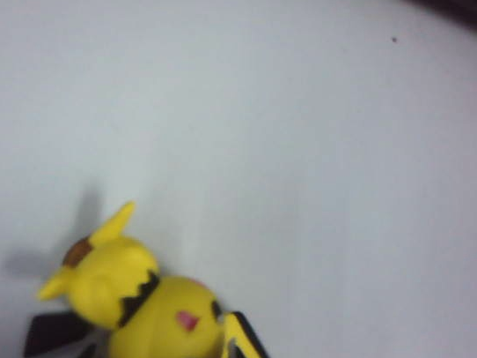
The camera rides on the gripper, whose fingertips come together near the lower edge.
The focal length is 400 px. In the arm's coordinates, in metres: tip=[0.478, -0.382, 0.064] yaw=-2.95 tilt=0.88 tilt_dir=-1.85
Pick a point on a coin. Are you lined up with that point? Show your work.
Coin: pixel (76, 253)
Where the gripper would land if lowered vertically: (163, 351)
Error right in the picture ≈ -0.020 m
Error up in the picture ≈ 0.022 m
Picture right, in the arm's axes = (cos(yaw), sin(yaw)) = (cos(-2.95), sin(-2.95)) = (-0.982, -0.190)
Picture up, in the arm's axes = (-sin(yaw), cos(yaw)) = (0.190, -0.982)
Move = error right * picture right + error up * picture up = -0.020 * (-0.982, -0.190) + 0.022 * (0.190, -0.982) = (0.024, -0.018) m
New position = tip + move = (0.478, -0.382) + (0.024, -0.018) = (0.502, -0.400) m
Length of the move = sqrt(0.024^2 + (-0.018)^2) = 0.030 m
Lined up (within 0.02 m)? 0.030 >= 0.02, so no
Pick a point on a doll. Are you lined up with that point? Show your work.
Doll: pixel (145, 319)
Where the gripper would land if lowered vertically: (163, 351)
Error right in the picture ≈ -0.007 m
Error up in the picture ≈ 0.007 m
Picture right, in the arm's axes = (cos(yaw), sin(yaw)) = (cos(-2.95), sin(-2.95)) = (-0.982, -0.190)
Picture up, in the arm's axes = (-sin(yaw), cos(yaw)) = (0.190, -0.982)
Move = error right * picture right + error up * picture up = -0.007 * (-0.982, -0.190) + 0.007 * (0.190, -0.982) = (0.008, -0.006) m
New position = tip + move = (0.478, -0.382) + (0.008, -0.006) = (0.486, -0.388) m
Length of the move = sqrt(0.008^2 + (-0.006)^2) = 0.010 m
Lined up (within 0.02 m)? 0.010 < 0.02, so yes
